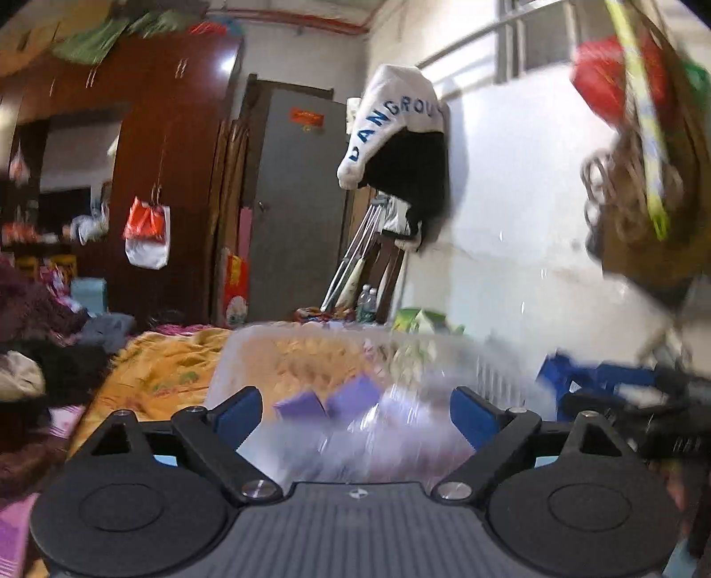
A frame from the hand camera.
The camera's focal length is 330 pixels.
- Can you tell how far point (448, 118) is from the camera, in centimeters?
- 127cm
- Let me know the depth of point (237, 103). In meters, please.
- 2.21m
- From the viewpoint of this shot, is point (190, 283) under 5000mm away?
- yes
